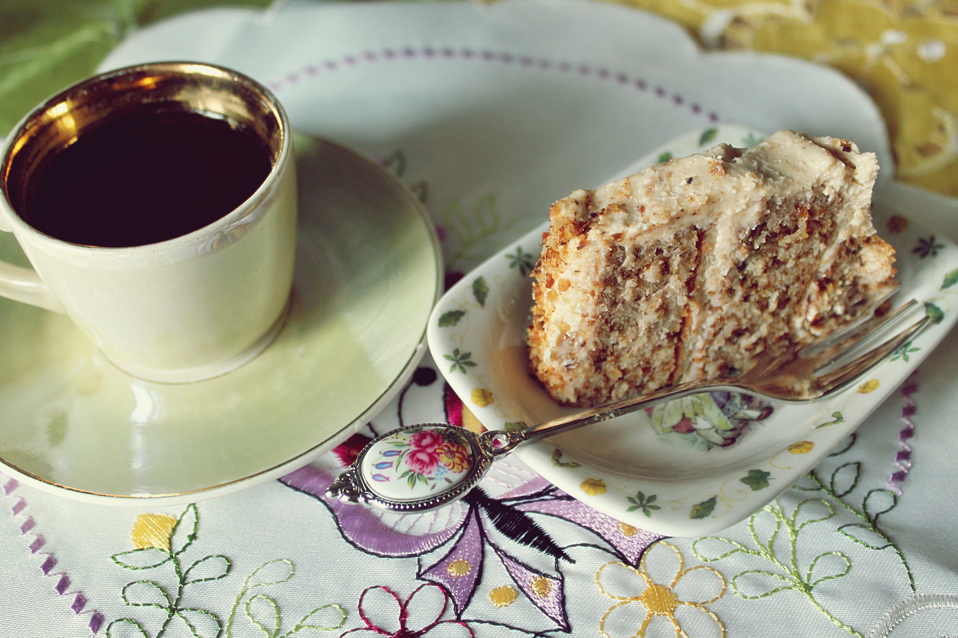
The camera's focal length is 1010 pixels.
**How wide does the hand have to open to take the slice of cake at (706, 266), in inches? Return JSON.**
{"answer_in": 2.0}

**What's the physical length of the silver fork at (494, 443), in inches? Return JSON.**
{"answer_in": 5.5}

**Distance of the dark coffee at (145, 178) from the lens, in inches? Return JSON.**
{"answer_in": 9.8}

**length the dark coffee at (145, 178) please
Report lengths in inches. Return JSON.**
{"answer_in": 2.5}

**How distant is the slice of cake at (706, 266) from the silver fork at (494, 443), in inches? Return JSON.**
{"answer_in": 2.5}

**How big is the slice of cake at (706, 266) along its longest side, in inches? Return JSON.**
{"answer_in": 3.3}

